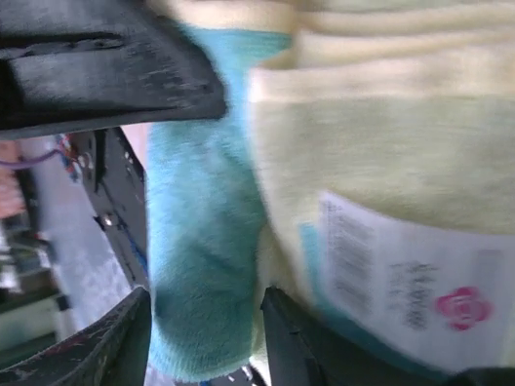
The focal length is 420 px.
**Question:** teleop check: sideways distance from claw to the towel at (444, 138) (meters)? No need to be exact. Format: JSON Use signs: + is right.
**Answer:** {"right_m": 0.05}

